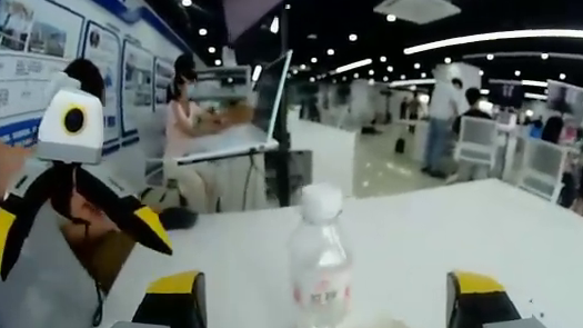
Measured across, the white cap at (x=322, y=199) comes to 3.2 cm.
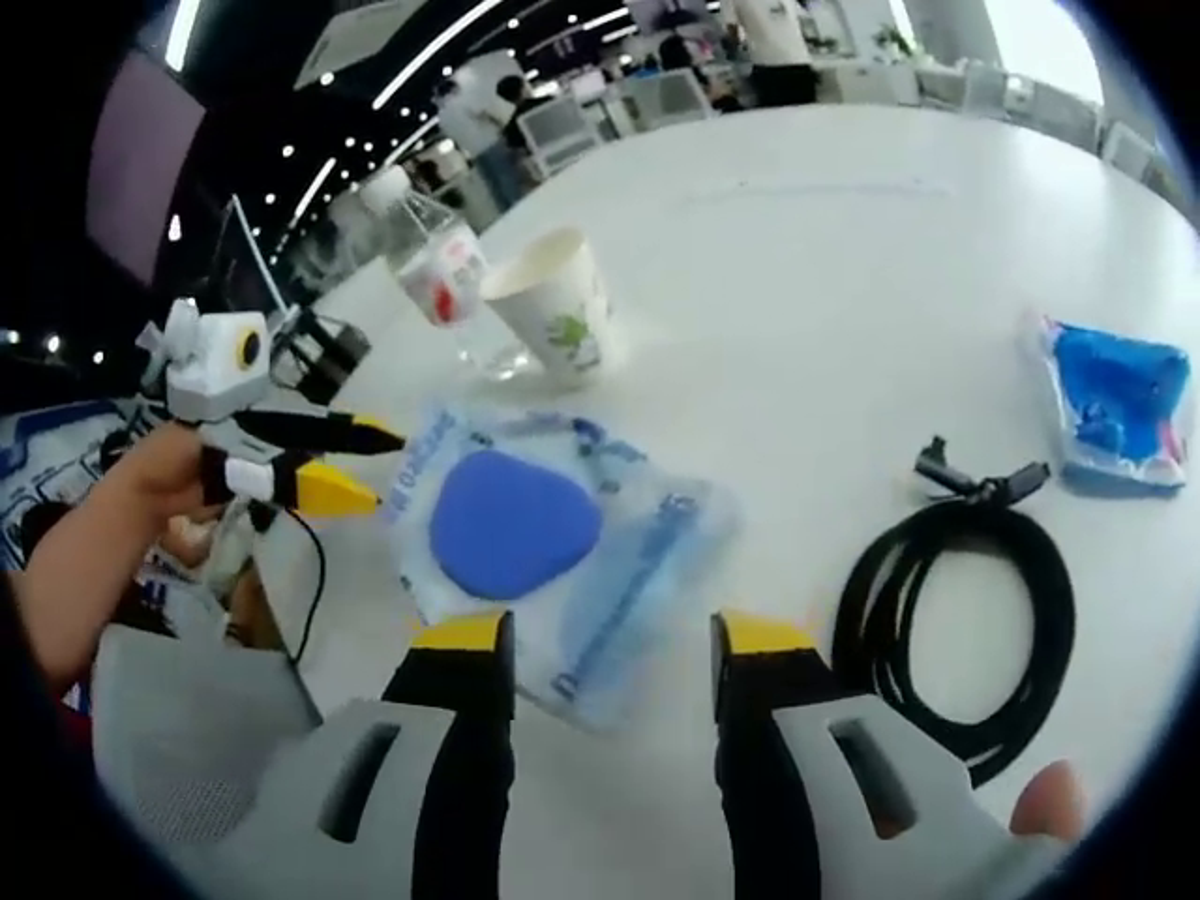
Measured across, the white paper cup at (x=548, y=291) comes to 5.3 cm.
